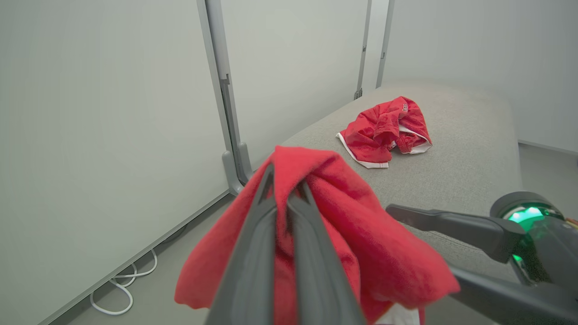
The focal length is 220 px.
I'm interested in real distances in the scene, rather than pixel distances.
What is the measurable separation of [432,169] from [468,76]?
0.990m

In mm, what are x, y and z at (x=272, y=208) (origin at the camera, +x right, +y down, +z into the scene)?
(-6, 18, 79)

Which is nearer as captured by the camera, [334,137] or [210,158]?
[334,137]

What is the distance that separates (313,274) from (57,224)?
0.678m

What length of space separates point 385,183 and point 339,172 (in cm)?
37.6

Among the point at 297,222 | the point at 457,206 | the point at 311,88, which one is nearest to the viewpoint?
the point at 297,222

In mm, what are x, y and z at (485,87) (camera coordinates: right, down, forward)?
(974, -346, 1054)

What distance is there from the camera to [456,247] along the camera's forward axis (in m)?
0.340

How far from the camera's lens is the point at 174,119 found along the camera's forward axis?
62.3 centimetres

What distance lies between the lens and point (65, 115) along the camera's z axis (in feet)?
1.413

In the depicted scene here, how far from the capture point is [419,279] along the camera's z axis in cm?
8.0

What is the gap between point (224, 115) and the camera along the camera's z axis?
76.4 cm

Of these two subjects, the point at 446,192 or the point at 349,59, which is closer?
the point at 446,192

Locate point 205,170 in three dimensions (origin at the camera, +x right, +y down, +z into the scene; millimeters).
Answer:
(-289, 47, 765)

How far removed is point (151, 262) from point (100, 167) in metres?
0.371

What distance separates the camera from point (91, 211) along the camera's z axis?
1.694 ft

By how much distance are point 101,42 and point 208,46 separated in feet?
0.878

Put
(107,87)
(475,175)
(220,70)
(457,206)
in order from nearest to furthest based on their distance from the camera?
(457,206), (475,175), (107,87), (220,70)

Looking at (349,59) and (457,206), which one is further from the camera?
(349,59)

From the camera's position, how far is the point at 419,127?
47.9 centimetres

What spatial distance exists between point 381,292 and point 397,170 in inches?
16.42

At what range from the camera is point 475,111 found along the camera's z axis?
0.715 m

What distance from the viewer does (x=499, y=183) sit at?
42.1 cm
